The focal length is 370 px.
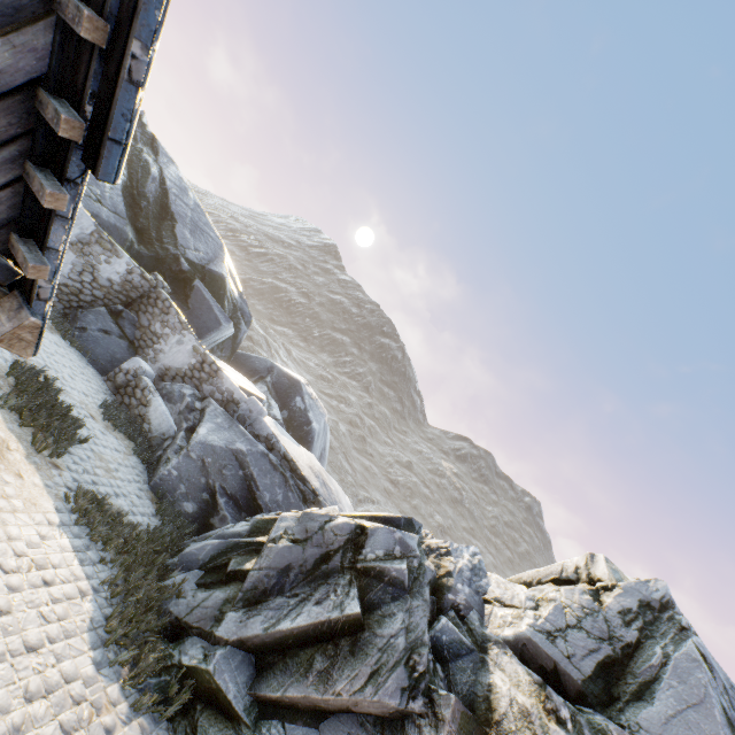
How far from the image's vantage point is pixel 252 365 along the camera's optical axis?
22.9 m

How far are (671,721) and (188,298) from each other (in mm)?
18231

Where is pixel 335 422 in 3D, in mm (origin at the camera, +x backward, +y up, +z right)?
(-52062, -7728, -4474)

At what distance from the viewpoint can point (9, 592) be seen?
447cm

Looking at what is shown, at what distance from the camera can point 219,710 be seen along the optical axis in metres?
5.41

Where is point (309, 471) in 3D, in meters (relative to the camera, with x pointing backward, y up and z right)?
(-16.91, -4.78, -2.67)

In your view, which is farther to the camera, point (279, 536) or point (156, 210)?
point (156, 210)

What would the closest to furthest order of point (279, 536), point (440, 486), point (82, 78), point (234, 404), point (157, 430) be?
point (82, 78) < point (279, 536) < point (157, 430) < point (234, 404) < point (440, 486)

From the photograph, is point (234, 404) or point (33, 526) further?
point (234, 404)

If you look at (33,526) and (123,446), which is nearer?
(33,526)

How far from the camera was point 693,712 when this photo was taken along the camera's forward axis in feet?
16.8

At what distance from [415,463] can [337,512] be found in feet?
225

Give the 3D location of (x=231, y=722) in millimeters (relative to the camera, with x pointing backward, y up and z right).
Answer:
(-5297, -5123, -1961)

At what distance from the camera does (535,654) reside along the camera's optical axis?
5879mm

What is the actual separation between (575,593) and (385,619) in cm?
353

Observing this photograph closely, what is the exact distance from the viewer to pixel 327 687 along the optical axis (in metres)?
5.38

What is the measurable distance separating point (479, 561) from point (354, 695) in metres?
4.14

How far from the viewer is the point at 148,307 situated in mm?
13445

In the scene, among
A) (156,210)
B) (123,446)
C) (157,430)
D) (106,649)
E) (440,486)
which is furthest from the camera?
(440,486)

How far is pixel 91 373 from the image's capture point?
11148 mm

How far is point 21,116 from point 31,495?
6373mm

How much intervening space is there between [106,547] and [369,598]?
4668 millimetres

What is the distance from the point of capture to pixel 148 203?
16500 millimetres
